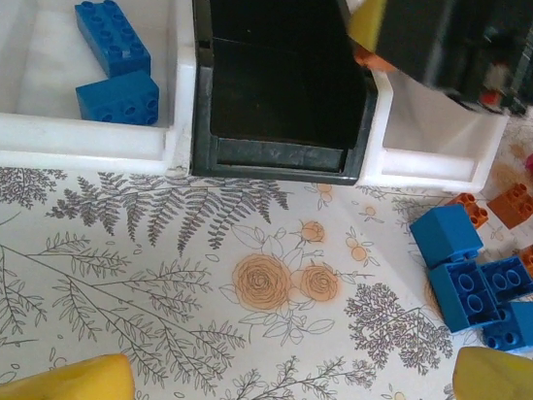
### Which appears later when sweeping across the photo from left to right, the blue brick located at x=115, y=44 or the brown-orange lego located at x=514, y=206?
the brown-orange lego

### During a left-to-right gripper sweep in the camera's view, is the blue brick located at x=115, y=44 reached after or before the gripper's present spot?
before

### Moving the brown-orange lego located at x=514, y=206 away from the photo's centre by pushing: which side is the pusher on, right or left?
left

